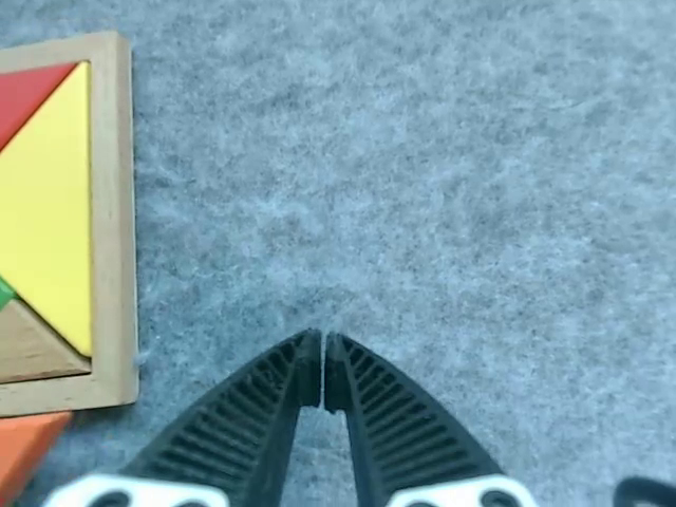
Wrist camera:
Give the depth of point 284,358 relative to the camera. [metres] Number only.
0.113

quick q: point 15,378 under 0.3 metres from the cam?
Yep

